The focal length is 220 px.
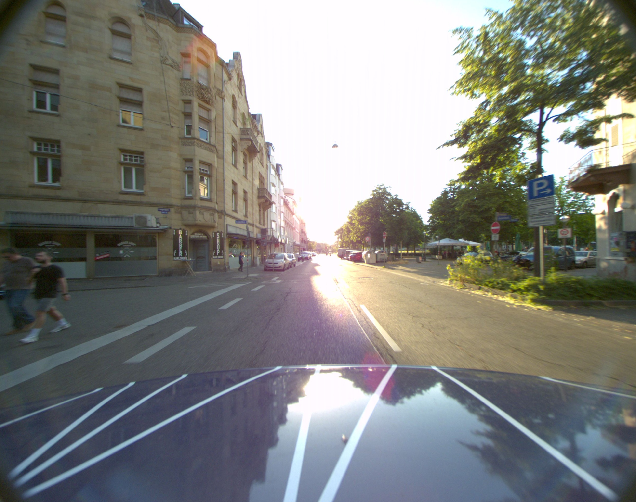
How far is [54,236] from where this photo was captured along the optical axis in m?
14.4

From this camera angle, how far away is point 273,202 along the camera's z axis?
33609 millimetres

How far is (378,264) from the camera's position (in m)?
24.2

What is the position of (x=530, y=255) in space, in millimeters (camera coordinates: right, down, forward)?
(6103, 61, 6450)

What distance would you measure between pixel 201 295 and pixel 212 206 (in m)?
8.46

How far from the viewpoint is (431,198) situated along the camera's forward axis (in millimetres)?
63889

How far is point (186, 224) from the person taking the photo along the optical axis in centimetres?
1449

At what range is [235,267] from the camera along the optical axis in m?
19.2

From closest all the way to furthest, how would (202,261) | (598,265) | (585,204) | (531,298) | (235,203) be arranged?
(531,298) < (598,265) < (202,261) < (235,203) < (585,204)

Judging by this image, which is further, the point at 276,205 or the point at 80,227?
the point at 276,205

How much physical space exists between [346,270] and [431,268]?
7743 mm

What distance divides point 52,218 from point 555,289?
21.8 m

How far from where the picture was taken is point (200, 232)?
15.7 metres

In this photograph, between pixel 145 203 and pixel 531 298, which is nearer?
pixel 531 298

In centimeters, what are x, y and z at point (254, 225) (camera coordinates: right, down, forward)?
(-708, -304, 2457)

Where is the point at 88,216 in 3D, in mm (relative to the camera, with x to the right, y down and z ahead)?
(-12846, -2072, 12455)

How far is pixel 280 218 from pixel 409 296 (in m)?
33.8

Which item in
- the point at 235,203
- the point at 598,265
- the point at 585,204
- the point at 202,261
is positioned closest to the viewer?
the point at 598,265

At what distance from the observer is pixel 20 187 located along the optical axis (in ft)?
37.5

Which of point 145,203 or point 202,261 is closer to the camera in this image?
point 145,203

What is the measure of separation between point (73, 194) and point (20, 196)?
2043mm

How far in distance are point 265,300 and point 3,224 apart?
1474 centimetres

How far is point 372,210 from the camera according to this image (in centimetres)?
3018
